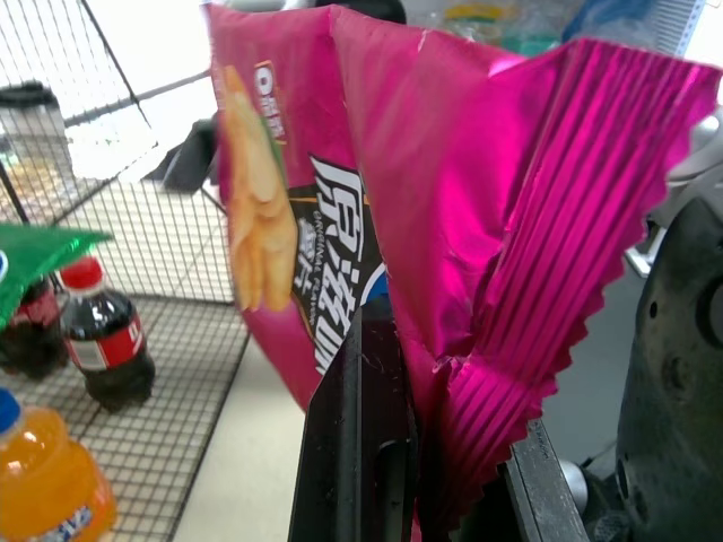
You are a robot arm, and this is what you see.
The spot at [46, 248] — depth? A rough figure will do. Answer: 24 centimetres.
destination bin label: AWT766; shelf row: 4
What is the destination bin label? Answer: AWT766
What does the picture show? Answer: A black gripper holds up a shiny pink snack bag, with a wire basket of drink bottles to the left.
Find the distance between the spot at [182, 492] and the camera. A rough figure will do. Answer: 35 centimetres.
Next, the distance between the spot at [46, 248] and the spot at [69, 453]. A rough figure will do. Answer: 13 centimetres.
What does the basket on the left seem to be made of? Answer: Metal wire
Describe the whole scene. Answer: A shiny pink snack bag is held up close to the camera by a black gripper. On the left, a wire basket holds drink bottles, including a dark one with a red cap and an orange one with a blue cap, along with part of a green package. Dark equipment and a grey floor are visible on the right.
